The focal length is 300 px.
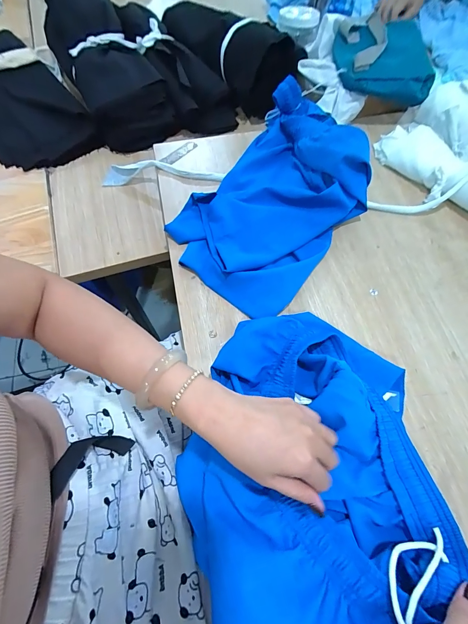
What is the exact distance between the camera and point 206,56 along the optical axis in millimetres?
724

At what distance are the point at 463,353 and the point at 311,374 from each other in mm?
230

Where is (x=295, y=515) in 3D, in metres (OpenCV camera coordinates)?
(0.064, 0.212, 0.318)

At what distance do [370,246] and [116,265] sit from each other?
0.44 m

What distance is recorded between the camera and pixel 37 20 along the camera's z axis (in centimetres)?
77.1

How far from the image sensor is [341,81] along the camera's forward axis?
587 mm

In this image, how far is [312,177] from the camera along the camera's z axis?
0.52 m

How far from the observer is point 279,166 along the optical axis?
553mm

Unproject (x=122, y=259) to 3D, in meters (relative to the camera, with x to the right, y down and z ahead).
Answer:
(-0.198, -0.094, 0.542)

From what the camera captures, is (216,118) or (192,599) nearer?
(192,599)

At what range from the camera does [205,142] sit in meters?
0.63

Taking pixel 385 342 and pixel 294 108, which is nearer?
pixel 385 342

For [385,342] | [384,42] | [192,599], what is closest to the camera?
[192,599]

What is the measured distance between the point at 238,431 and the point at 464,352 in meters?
0.37

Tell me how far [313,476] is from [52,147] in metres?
0.73

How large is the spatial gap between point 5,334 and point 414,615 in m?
0.44

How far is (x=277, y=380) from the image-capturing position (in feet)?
1.24

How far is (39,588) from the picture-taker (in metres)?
0.27

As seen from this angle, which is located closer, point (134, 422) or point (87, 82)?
point (134, 422)

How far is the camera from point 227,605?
277 millimetres

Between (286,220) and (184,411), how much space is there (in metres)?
0.35

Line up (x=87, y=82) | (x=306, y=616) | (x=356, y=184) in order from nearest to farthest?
(x=306, y=616) < (x=356, y=184) < (x=87, y=82)

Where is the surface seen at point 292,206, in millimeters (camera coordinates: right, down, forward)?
(97, -174, 501)
